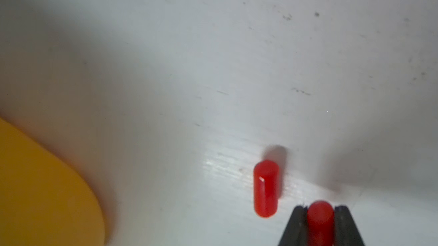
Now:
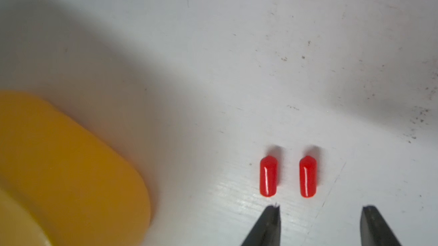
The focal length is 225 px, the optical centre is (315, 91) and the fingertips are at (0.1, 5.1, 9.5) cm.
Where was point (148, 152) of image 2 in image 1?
[99, 151]
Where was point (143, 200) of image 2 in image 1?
[94, 213]
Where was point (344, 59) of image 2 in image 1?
[381, 18]
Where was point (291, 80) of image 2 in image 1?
[298, 51]
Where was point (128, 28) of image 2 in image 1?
out of view
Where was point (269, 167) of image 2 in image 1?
[266, 177]
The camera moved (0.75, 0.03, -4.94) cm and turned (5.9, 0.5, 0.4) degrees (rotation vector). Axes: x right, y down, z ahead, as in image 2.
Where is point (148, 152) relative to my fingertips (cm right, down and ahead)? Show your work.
Match in image 1: (99, 151)
Lens distortion: small
Corrected for the turn = (99, 151) rotated by (-5.9, -0.5, -0.4) degrees = (88, 179)
Parallax in x = 88 - 148 = -60 px
Pixels from centre = 88 - 315 = -227 px
Depth = (focal length * move right - pixels from centre * move ahead) / parallax = (225 * 0.75 - (-227) * (-4.94)) / (-60) = (168.75 - 1121.38) / (-60) = -952.63 / (-60) = 15.9 cm
Right of the camera ≈ -11.8 cm
Down from the camera ≈ 4.0 cm
From the fingertips = (right, down, depth) - fingertips = (-11.8, 4.0, 15.9) - (0.1, 5.1, 9.5) = (-11.9, -1.1, 6.4) cm
Is that point where the fingertips would close? no
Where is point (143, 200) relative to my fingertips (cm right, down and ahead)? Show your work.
Match in image 1: (94, 213)
Lens distortion: small
Corrected for the turn = (94, 213) rotated by (-5.9, -0.5, -0.4) degrees = (76, 248)
Parallax in x = 76 - 143 = -67 px
Pixels from centre = 76 - 315 = -239 px
Depth = (focal length * move right - pixels from centre * move ahead) / parallax = (225 * 0.75 - (-239) * (-4.94)) / (-67) = (168.75 - 1180.66) / (-67) = -1011.91 / (-67) = 15.1 cm
Right of the camera ≈ -11.6 cm
Down from the camera ≈ 6.9 cm
From the fingertips = (right, down, depth) - fingertips = (-11.6, 6.9, 15.1) - (0.1, 5.1, 9.5) = (-11.7, 1.8, 5.6) cm
Is that point where the fingertips would close? no
